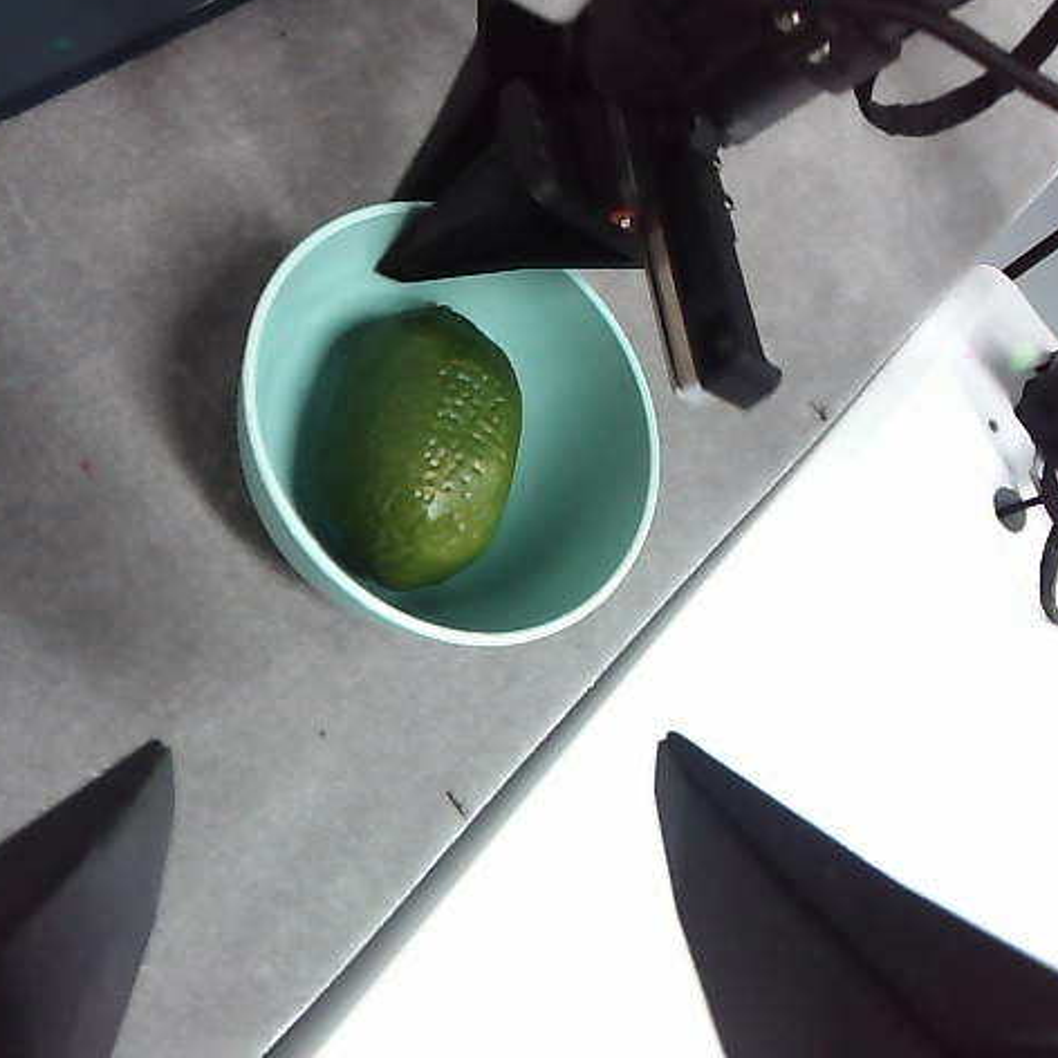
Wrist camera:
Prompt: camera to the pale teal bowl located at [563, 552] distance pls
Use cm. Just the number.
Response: 28.7

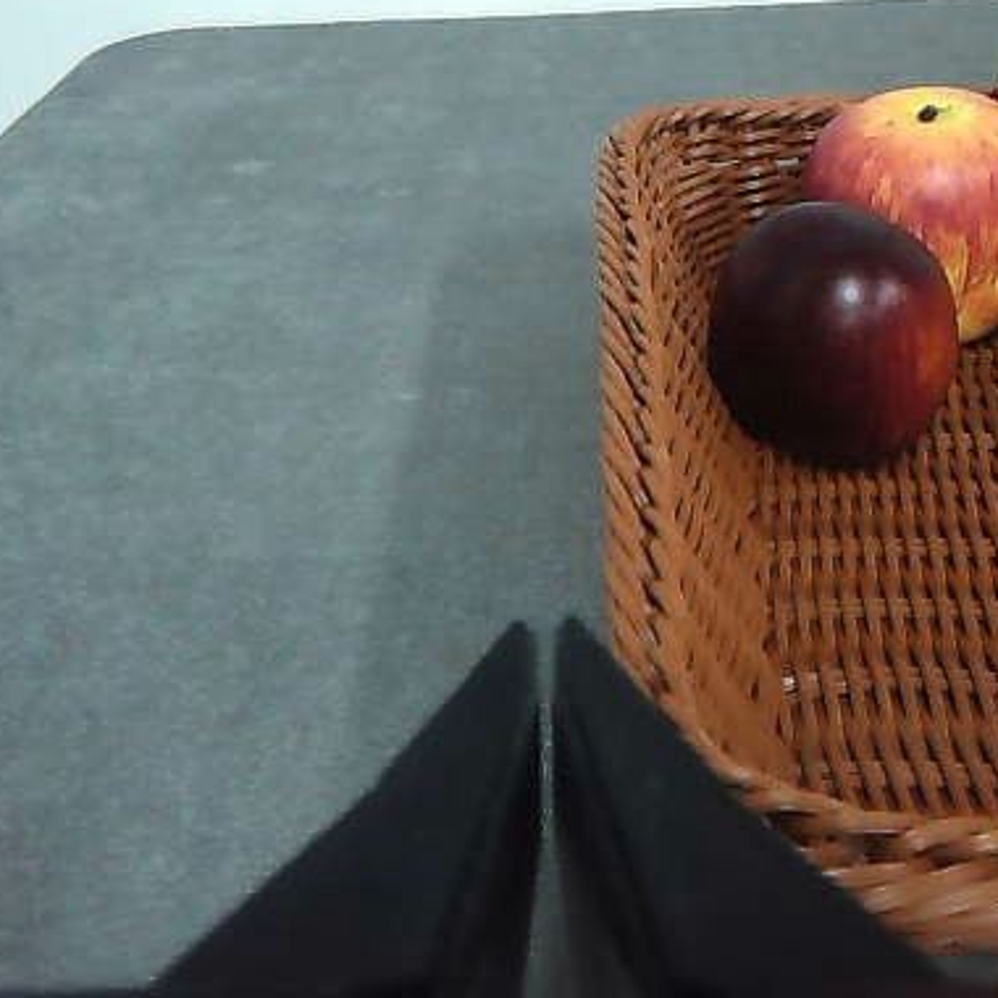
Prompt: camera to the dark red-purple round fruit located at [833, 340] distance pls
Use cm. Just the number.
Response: 29.0

